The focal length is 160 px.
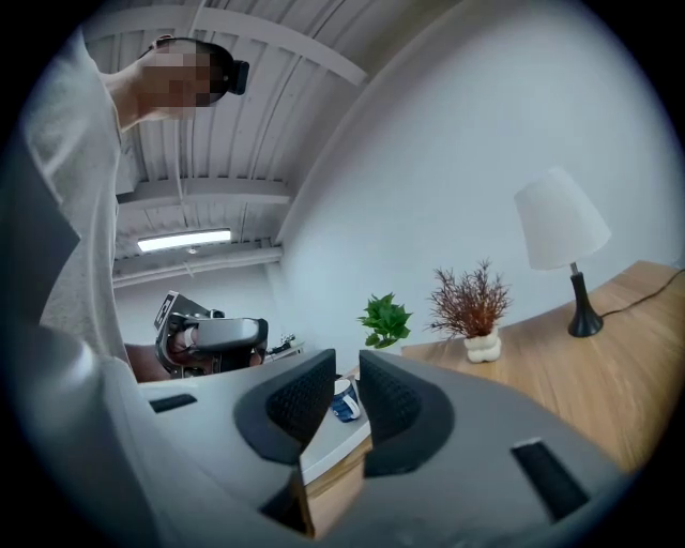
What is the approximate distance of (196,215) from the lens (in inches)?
73.82

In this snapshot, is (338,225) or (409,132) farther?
(338,225)

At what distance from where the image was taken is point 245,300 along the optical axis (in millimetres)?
2971

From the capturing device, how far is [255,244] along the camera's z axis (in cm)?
322.7

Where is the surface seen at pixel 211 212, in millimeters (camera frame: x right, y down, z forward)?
(-2024, -909, 1988)

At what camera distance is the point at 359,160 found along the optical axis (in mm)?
1276

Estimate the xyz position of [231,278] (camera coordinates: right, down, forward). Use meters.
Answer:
(-2.279, 0.147, 2.914)

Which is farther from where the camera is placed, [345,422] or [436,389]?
[345,422]

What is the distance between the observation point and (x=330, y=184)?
1.630 m

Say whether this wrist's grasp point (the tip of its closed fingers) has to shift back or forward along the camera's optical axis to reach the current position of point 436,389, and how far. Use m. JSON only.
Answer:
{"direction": "back", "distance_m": 0.052}

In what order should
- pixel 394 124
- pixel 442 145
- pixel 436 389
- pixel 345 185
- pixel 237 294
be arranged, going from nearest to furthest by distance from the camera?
pixel 436 389
pixel 442 145
pixel 394 124
pixel 345 185
pixel 237 294

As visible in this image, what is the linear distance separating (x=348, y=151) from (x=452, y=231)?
3.959ft

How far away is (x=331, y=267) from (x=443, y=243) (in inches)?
48.82

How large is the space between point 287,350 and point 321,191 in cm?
224.3

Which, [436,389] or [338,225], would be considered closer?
[436,389]

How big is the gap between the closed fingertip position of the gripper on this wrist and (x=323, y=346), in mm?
2575

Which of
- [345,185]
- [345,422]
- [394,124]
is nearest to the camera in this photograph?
[345,422]

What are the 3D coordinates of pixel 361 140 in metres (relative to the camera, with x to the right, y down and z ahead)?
(0.159, -1.167, 1.202)

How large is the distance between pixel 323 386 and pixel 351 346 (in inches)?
78.12

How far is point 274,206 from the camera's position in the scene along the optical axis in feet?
8.241

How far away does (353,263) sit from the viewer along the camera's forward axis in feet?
5.232

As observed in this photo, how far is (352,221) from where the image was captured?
1502mm

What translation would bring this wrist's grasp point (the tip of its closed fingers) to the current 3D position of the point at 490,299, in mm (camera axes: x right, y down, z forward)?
(366, 14, 203)

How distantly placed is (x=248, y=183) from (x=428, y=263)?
88.48 inches

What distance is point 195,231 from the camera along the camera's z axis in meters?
1.499

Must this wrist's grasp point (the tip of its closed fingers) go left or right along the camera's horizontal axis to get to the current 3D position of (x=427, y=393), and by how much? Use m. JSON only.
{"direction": "right", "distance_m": 0.042}

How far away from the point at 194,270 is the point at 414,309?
129.20 inches
